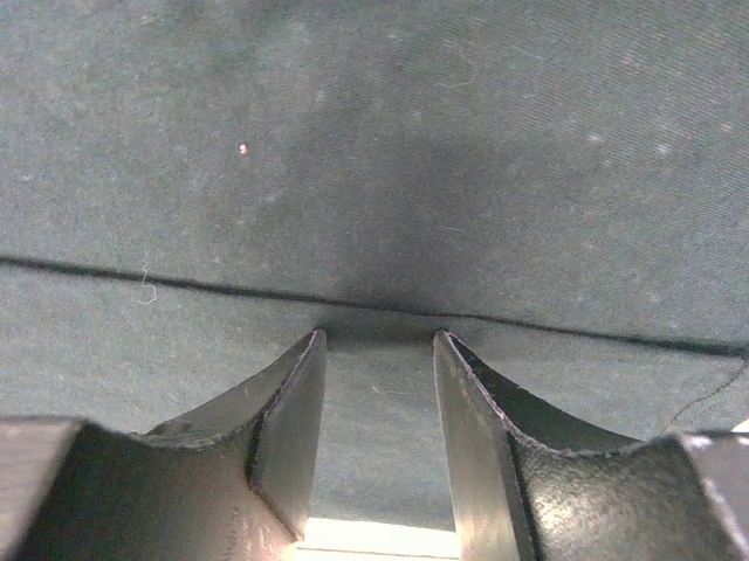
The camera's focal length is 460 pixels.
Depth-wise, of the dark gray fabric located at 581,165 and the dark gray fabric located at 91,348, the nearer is the dark gray fabric located at 581,165.
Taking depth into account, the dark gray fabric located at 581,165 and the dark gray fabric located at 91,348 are 173 mm apart.
